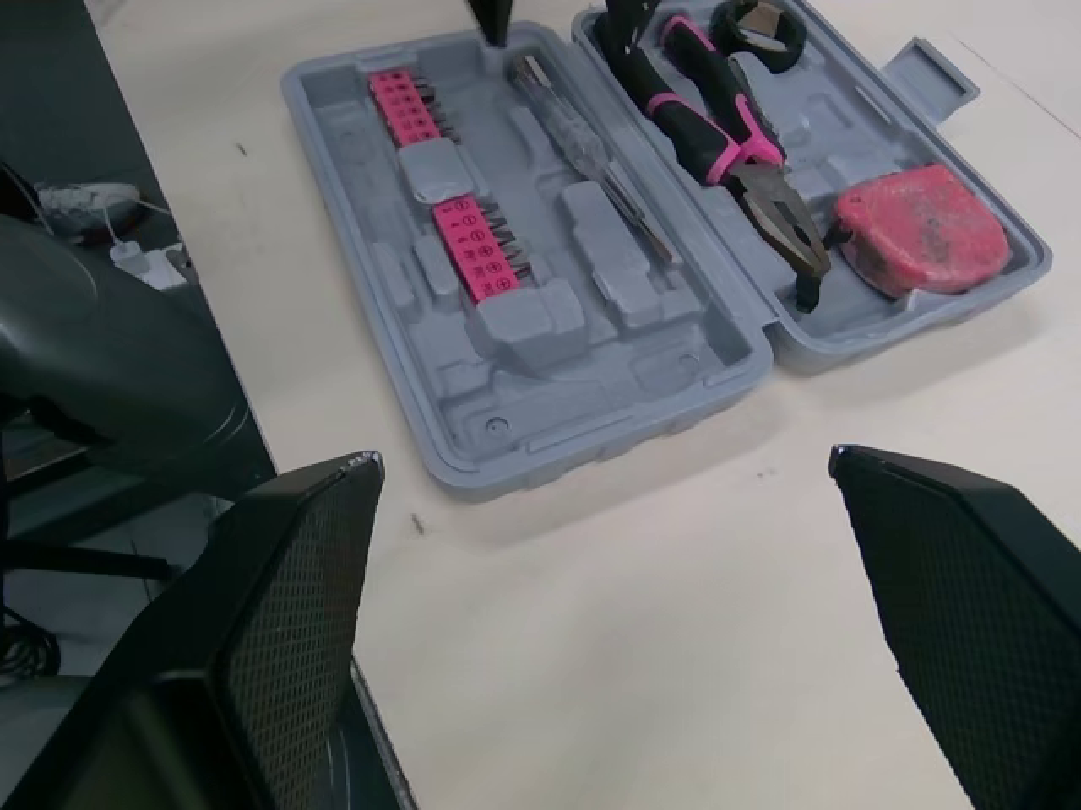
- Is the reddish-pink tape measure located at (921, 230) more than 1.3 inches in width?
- Yes.
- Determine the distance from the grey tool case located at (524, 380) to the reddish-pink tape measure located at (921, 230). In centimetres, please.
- 16.5 centimetres.
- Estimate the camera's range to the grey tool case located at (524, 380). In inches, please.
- 8.7 inches.
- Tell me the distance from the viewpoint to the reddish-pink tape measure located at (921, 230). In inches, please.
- 9.9 inches.
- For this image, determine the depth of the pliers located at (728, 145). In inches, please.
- 10.4 inches.
